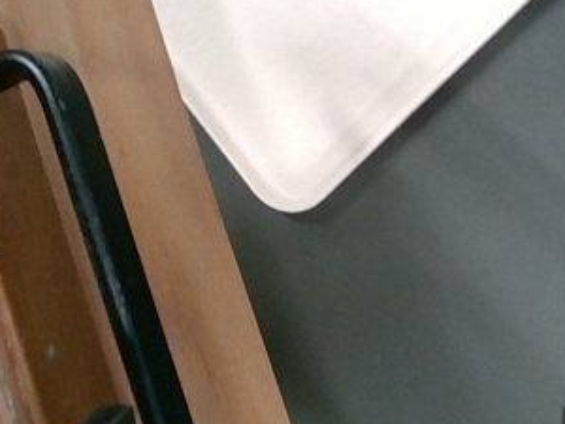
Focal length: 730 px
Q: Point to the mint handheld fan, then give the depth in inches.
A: I don't see any mint handheld fan in this image.
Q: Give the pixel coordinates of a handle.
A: (x=113, y=283)
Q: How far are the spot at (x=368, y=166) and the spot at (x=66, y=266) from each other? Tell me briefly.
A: It comes to 10.0 in.
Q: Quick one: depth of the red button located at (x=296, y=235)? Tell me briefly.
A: I can't tell, because I don't see any red button.
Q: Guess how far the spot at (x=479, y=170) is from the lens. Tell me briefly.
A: About 16.4 in.
